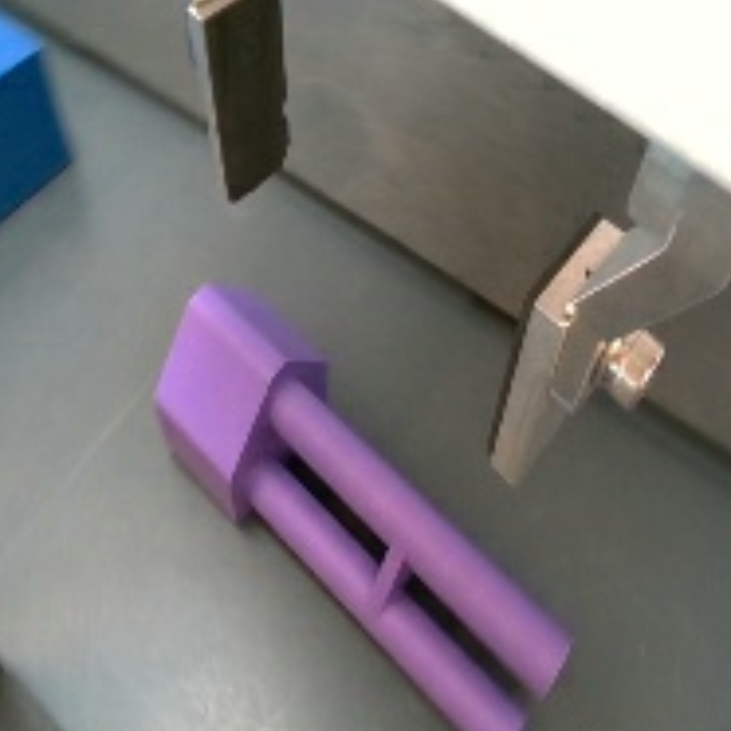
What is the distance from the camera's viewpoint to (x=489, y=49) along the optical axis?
0.275 meters

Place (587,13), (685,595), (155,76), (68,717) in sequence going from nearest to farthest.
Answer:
(587,13) → (68,717) → (685,595) → (155,76)

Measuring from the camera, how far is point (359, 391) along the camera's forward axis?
0.262m

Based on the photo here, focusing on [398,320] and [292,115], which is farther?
[292,115]

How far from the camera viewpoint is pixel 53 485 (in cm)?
23.4

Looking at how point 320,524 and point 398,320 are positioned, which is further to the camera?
point 398,320

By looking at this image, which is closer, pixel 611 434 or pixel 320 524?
pixel 320 524

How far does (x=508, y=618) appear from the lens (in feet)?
0.578

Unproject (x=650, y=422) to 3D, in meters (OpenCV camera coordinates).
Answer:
(0.120, 0.018, 0.260)

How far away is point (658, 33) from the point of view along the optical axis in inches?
3.13

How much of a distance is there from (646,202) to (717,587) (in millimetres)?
164

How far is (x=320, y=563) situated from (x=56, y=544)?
10.1 cm

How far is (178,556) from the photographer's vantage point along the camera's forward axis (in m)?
0.222

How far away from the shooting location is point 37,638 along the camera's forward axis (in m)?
0.205

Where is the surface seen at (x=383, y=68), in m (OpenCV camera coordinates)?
(0.008, -0.105, 0.296)

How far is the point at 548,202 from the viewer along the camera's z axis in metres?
0.268

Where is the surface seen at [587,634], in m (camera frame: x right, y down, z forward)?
(0.078, 0.071, 0.215)

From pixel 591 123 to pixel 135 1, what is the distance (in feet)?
0.851

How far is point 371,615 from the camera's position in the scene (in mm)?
199

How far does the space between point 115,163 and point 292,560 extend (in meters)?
0.204

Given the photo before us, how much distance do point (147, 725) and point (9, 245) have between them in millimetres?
199

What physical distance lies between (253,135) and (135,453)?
133 millimetres

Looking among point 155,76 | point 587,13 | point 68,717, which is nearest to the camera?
point 587,13
